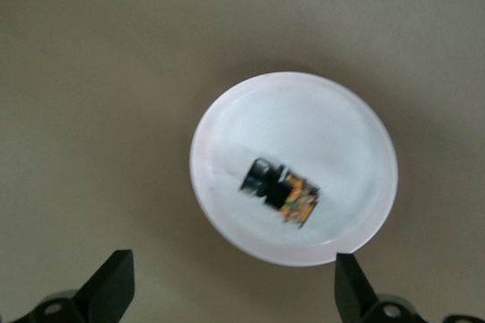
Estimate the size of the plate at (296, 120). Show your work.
Physical size ≈ 18.4 cm
Edges: (220, 96), (366, 241)
Size in the image = √((366 − 220)² + (241 − 96)²) = 206 px
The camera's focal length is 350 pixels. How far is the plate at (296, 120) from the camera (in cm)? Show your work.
Depth = focal length × physical size ÷ size in the image = 350 × 18.4 ÷ 206 = 31.3 cm
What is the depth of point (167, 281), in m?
0.40
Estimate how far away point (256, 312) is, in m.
0.38
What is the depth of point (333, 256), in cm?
32.0
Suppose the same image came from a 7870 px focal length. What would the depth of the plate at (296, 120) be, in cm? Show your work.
Depth = focal length × physical size ÷ size in the image = 7870 × 18.4 ÷ 206 = 703.0 cm
